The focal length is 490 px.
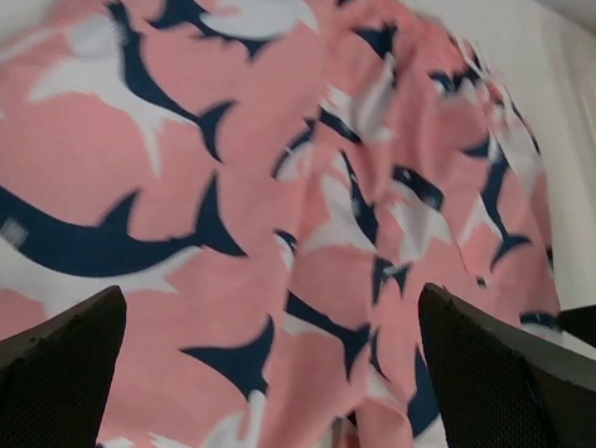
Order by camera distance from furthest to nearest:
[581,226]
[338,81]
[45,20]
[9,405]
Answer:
1. [581,226]
2. [338,81]
3. [45,20]
4. [9,405]

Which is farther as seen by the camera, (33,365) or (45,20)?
(45,20)

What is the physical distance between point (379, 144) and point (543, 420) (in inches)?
13.84

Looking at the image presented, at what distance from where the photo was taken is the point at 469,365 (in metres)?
0.11

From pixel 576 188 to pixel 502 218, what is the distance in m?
0.20

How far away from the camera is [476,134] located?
0.47 metres

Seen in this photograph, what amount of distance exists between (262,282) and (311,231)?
0.07m

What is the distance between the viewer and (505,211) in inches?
18.73

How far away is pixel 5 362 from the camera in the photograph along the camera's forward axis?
8.7 cm

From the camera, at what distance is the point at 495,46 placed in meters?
0.58

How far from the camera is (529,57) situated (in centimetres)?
61.7

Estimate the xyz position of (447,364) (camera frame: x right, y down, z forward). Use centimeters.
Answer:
(3.8, 3.6, 12.7)

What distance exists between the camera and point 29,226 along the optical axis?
25.4cm

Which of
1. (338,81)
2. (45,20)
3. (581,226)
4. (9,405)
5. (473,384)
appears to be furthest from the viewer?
(581,226)

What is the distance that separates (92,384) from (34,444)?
0.097 ft

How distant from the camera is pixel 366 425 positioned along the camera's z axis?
33.6 cm

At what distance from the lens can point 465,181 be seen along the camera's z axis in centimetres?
45.8

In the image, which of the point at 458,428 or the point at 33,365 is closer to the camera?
the point at 33,365

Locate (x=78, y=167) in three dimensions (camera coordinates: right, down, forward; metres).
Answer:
(-0.128, -0.033, 0.280)

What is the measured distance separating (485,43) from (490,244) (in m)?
0.24

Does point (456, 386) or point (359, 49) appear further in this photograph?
point (359, 49)

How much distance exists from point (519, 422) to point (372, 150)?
1.114 ft

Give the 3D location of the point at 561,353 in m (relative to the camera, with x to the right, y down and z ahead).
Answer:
(0.050, 0.025, 0.096)
